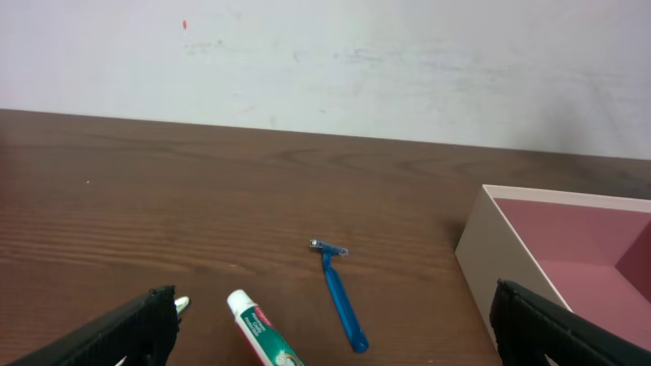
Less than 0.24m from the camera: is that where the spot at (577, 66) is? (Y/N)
N.
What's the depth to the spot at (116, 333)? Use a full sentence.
The estimated depth of the spot at (116, 333) from the camera is 0.069m.
